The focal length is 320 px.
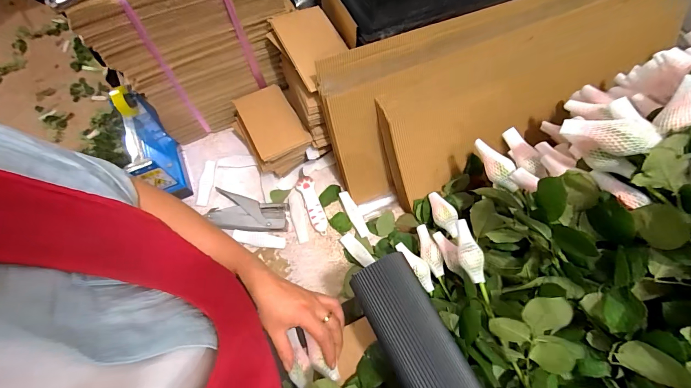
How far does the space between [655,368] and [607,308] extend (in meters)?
0.061

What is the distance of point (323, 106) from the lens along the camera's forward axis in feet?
1.620

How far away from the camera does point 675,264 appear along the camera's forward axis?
0.312 metres

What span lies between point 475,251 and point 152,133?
619mm

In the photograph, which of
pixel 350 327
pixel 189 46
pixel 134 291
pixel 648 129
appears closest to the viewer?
pixel 134 291

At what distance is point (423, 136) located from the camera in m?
0.523

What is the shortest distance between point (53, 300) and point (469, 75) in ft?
1.755

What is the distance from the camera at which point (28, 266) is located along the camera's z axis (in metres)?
0.167

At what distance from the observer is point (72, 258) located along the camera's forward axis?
18.3 centimetres

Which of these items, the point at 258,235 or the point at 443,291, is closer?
the point at 443,291

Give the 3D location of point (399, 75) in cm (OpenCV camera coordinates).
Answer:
(7.9, -17.4, 47.1)

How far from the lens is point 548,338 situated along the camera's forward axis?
0.361 metres

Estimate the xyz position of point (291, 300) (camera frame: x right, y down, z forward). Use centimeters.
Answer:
(-6.8, 13.3, 40.5)

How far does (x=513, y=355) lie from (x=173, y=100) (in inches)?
24.98

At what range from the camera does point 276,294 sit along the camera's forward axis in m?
0.406

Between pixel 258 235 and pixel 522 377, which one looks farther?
pixel 258 235

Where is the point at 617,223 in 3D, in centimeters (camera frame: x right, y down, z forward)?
(28.1, 3.0, 33.4)

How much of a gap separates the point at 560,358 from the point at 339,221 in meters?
0.349

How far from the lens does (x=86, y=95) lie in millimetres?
1941

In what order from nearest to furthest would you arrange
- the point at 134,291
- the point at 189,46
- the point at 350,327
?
the point at 134,291 < the point at 350,327 < the point at 189,46

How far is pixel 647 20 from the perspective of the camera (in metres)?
0.524

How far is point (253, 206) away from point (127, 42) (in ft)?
0.988

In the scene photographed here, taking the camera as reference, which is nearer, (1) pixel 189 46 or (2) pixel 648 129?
(2) pixel 648 129
